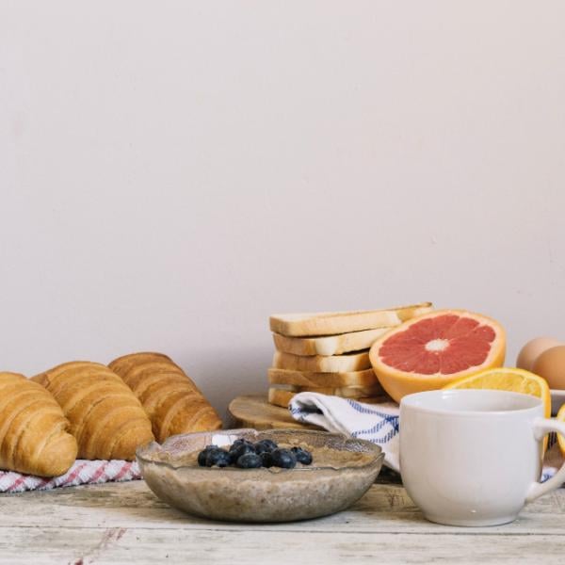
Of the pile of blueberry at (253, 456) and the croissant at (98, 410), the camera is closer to the pile of blueberry.
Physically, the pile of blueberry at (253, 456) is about 7.4 cm in length.
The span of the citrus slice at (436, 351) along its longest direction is 10.8 cm.
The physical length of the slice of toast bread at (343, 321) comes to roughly 12.9 cm.
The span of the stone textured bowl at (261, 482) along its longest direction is 15.0 cm.
